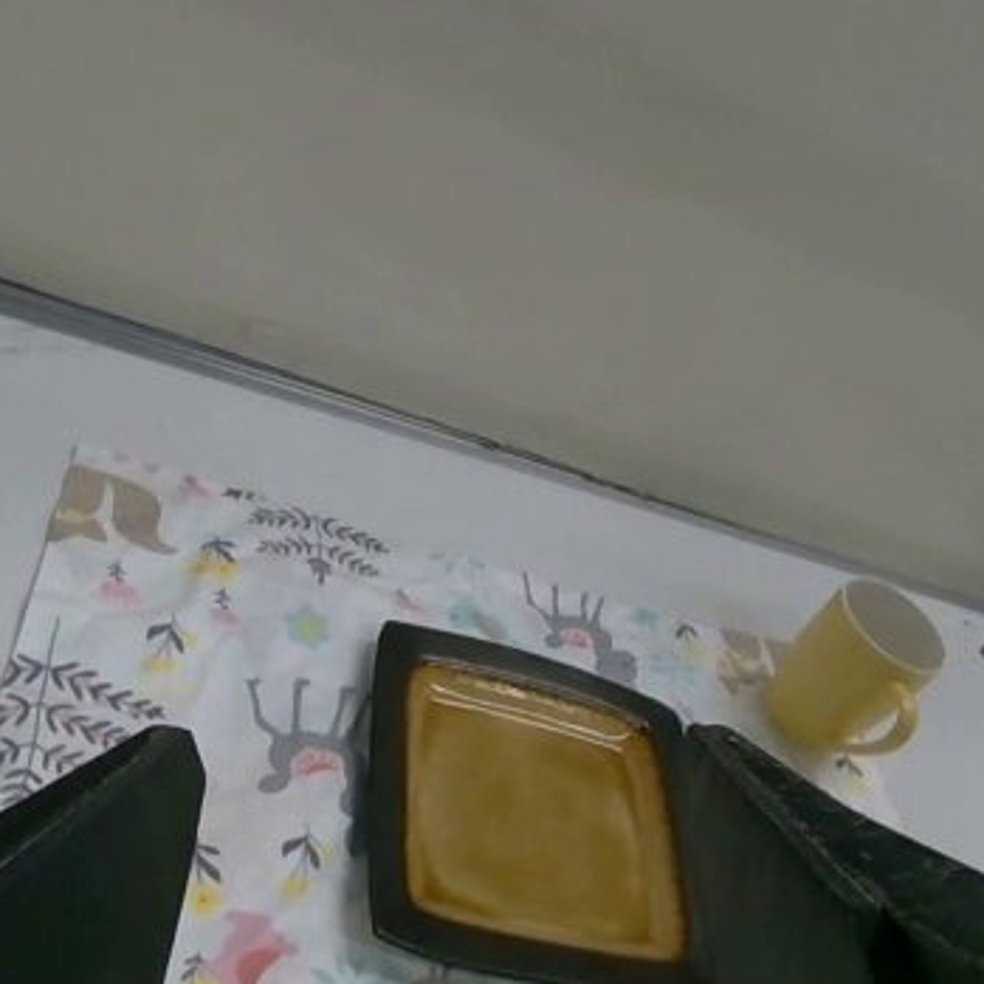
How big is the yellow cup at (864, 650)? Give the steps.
Real size ≈ 11.2 cm
Endpoints: (824, 749), (890, 590)
Size in pixels = sqrt((890 - 824)^2 + (749 - 590)^2) = 172 px
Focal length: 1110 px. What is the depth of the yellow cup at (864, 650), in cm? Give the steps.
Distance from the camera = focal length * real size / size in pixels = 1110 * 11.2 / 172 = 72.3 cm
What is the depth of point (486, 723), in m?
0.609
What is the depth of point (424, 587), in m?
0.667
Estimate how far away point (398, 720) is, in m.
0.563
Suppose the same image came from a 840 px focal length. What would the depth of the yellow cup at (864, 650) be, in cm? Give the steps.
Distance from the camera = focal length * real size / size in pixels = 840 * 11.2 / 172 = 54.7 cm
